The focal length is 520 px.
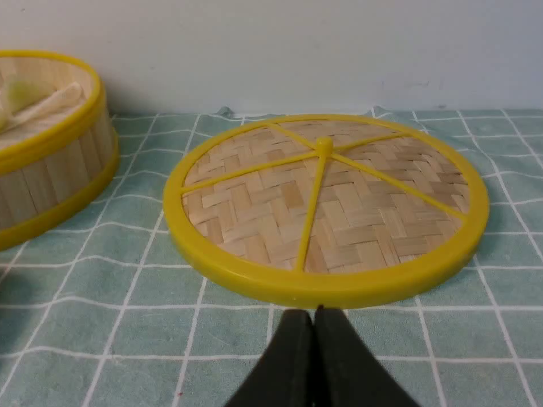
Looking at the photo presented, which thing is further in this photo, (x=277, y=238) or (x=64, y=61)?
(x=64, y=61)

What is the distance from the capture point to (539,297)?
12.77 inches

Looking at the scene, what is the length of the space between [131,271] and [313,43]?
0.30 m

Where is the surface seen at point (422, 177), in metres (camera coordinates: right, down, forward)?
(0.119, -0.020, 0.403)

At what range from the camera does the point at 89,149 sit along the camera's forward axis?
0.43 meters

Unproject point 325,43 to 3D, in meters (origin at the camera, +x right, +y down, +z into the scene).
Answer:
(0.055, -0.164, 0.531)

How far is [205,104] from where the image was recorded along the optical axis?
0.58 metres

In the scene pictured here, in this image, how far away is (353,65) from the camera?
0.54 metres

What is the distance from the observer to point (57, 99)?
0.53 metres

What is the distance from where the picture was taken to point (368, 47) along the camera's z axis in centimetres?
53.0

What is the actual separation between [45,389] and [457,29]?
0.47 meters

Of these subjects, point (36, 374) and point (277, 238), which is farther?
point (277, 238)

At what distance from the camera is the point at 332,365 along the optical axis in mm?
88

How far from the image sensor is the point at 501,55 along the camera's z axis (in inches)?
20.77

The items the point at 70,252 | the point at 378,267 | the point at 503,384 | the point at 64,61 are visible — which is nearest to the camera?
the point at 503,384

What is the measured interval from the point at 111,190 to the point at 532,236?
340 millimetres

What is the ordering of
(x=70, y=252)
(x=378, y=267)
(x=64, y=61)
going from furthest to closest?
(x=64, y=61), (x=70, y=252), (x=378, y=267)

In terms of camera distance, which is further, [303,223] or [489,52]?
[489,52]

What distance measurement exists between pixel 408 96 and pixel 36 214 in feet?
1.25

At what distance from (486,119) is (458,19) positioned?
0.346ft

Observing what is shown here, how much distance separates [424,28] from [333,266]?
306 mm

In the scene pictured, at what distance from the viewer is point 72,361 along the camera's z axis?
0.30m

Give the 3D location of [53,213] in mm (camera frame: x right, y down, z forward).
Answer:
(-168, 8, 410)
